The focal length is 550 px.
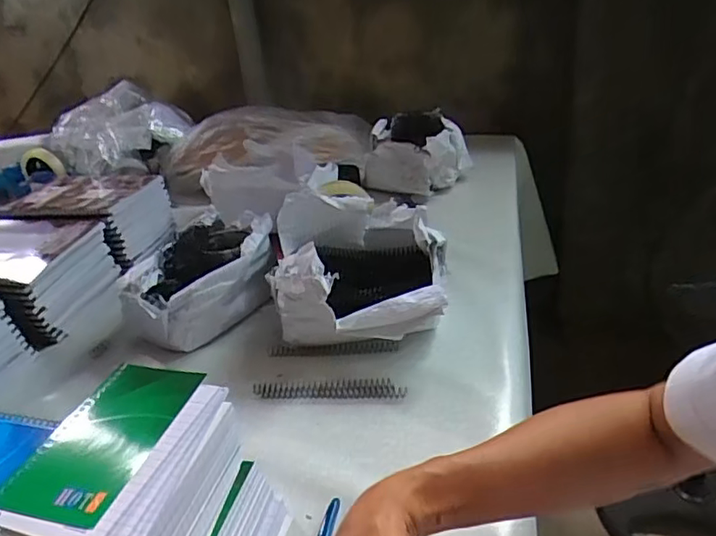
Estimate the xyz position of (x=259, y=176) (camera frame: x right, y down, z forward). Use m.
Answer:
(-0.155, -0.145, 0.870)

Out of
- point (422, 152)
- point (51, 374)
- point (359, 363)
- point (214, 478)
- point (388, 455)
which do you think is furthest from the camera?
point (422, 152)

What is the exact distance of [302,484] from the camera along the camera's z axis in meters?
0.487

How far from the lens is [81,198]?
866 millimetres

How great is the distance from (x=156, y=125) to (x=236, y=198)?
0.404 meters

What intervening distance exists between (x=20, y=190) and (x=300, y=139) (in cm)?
62.9

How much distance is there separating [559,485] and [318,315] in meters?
0.321

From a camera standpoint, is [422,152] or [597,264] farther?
[597,264]

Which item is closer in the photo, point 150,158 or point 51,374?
point 51,374

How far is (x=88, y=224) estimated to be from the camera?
770mm

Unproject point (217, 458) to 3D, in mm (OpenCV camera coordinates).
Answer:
(-99, 134, 388)

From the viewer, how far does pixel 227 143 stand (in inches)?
41.39

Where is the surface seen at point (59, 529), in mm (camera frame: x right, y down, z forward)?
(-165, 145, 305)

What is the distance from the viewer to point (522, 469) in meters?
0.362

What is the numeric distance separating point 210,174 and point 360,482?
0.576m

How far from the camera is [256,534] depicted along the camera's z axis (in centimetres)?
42.2

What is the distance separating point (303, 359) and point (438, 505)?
328 millimetres

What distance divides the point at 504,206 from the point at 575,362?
49.7 cm

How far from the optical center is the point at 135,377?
412 mm

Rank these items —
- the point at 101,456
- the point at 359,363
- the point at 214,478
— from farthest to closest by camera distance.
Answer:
the point at 359,363 > the point at 214,478 > the point at 101,456

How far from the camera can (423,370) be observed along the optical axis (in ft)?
1.978

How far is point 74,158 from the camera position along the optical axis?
3.746 ft
